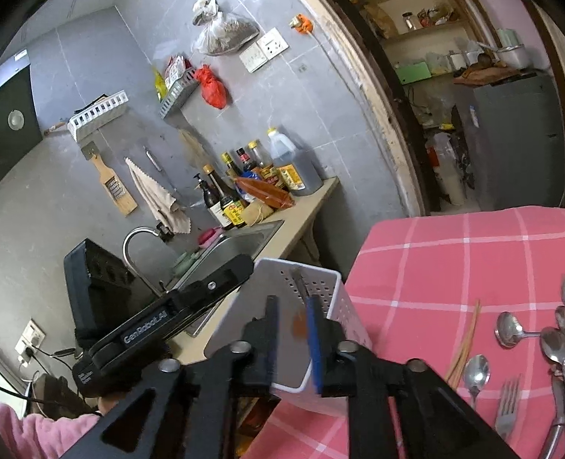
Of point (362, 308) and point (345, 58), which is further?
point (345, 58)

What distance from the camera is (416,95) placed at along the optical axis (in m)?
1.379

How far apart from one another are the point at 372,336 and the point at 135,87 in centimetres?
122.2

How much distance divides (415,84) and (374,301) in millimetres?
1827

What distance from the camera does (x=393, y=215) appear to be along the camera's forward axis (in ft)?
2.451

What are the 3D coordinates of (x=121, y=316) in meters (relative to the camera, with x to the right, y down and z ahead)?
(-0.131, 0.068, 0.144)

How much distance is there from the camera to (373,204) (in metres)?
0.761

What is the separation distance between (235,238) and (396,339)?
2.200 ft

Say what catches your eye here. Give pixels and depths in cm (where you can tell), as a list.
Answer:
- sink (235, 246): 80.0 cm
- white perforated utensil basket (288, 291): 24.1 cm
- fork (509, 404)
- tabletop (457, 253): 25.9 cm

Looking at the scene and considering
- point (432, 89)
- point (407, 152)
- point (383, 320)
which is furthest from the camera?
point (432, 89)

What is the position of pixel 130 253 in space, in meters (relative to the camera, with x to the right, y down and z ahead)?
(-0.574, 0.081, 0.733)

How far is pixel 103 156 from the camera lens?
0.665 m

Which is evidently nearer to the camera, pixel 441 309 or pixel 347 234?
pixel 441 309

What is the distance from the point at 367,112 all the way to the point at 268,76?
0.336m

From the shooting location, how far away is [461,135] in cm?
110.9

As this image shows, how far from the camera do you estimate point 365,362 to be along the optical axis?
0.067 meters

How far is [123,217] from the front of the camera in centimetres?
72.3

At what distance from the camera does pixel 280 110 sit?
70.4 cm
